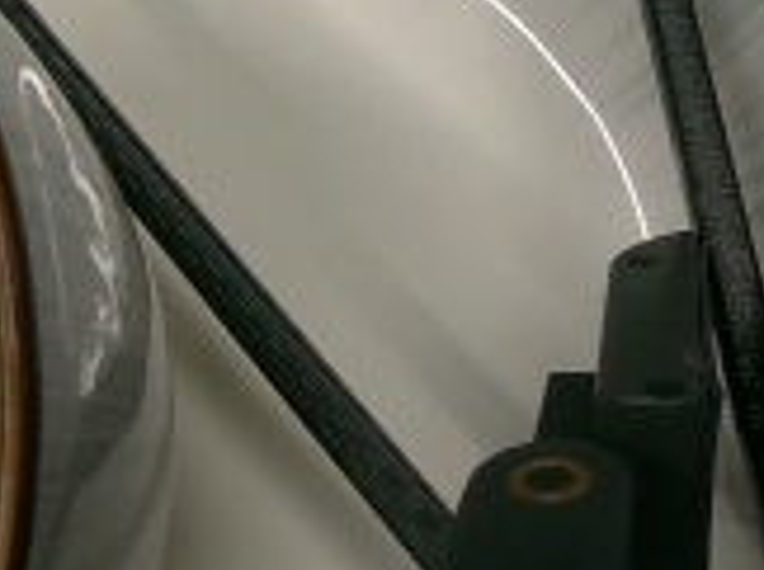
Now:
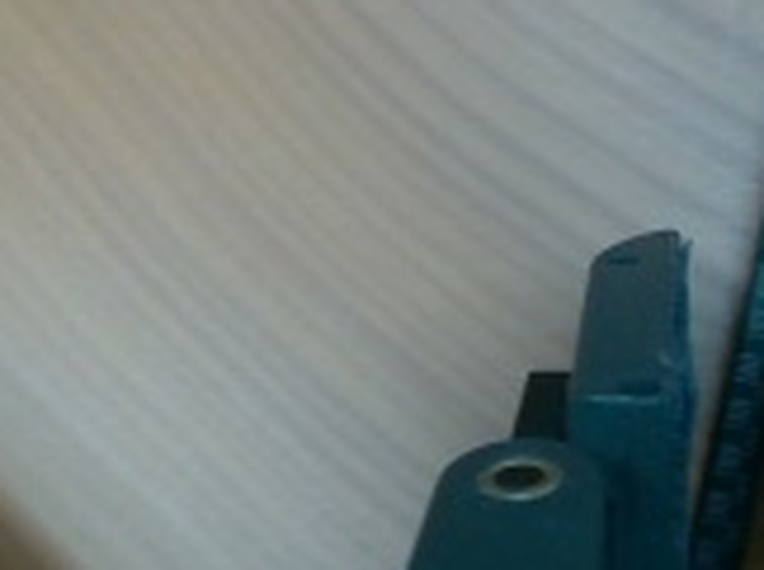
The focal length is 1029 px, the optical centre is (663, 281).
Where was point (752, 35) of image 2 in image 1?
out of view
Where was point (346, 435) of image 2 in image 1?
out of view
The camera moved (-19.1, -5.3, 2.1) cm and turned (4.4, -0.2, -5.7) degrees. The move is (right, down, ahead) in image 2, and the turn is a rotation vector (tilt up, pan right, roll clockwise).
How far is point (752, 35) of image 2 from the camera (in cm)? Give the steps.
In image 1: out of view, so can't triangulate
Depth by eye ≈ 12.4 cm
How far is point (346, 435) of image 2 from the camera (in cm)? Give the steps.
In image 1: out of view, so can't triangulate
Depth by eye ≈ 10.9 cm
